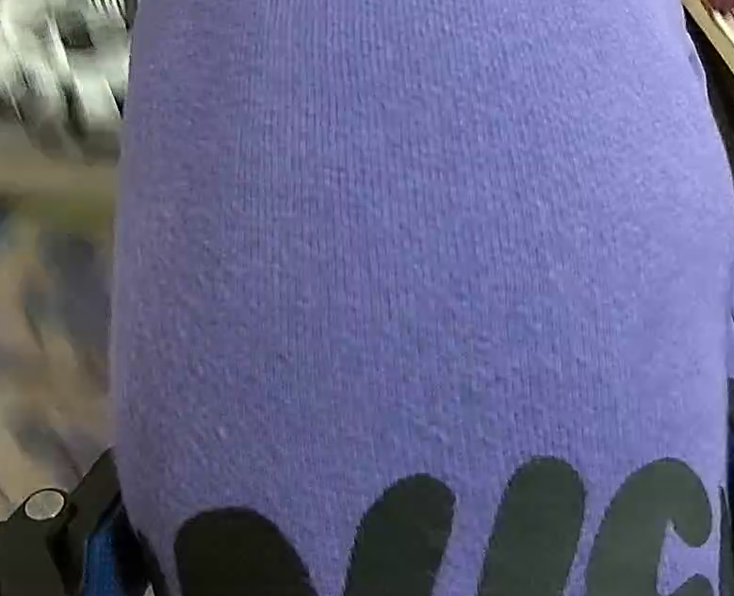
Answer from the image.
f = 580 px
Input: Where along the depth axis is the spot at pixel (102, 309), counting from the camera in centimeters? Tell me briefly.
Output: 36.6 cm from the camera.
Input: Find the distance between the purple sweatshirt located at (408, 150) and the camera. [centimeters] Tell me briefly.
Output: 6.5 cm or so.
